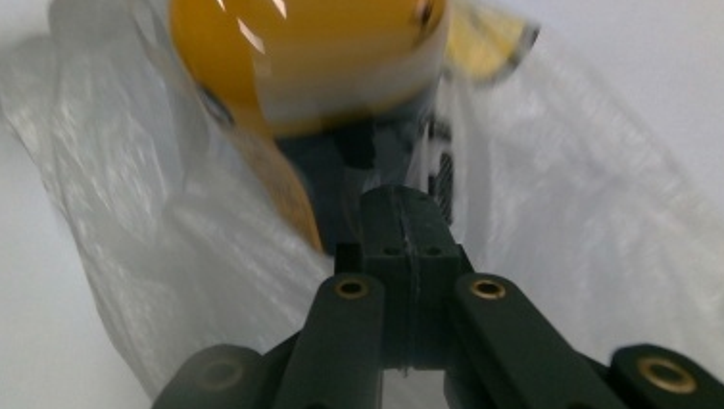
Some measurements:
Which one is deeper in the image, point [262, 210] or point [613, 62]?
Point [613, 62]

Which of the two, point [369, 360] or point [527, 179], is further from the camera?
Point [527, 179]

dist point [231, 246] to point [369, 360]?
161 mm

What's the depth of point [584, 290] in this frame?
173 mm

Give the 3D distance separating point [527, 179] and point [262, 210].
134 mm

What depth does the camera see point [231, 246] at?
205 mm

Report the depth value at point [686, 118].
222 mm

